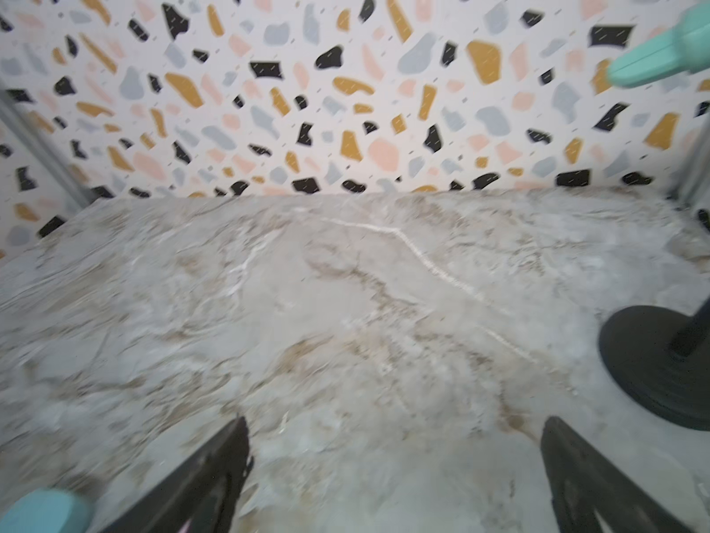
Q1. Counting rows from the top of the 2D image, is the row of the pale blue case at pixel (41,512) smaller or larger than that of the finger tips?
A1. larger

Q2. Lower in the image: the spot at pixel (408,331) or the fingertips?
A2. the fingertips

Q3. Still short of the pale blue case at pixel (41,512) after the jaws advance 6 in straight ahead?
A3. no

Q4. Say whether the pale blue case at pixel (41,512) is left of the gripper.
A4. yes

